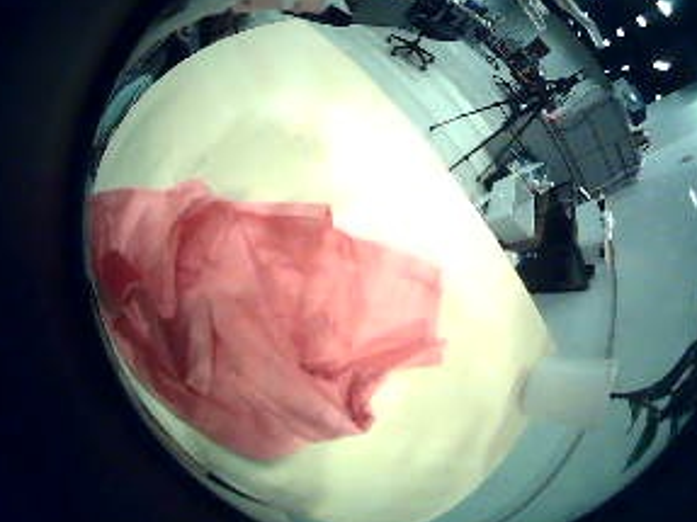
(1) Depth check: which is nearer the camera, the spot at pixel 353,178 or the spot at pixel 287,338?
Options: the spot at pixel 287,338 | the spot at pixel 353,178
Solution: the spot at pixel 287,338
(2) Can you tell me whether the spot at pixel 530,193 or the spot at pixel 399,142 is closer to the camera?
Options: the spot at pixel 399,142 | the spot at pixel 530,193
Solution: the spot at pixel 399,142
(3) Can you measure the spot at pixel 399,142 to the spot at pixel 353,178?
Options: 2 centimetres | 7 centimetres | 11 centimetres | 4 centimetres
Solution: 11 centimetres
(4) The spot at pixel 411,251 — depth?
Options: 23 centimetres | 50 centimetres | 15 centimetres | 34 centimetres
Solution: 23 centimetres
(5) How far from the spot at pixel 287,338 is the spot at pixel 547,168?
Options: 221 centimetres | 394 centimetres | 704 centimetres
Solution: 221 centimetres
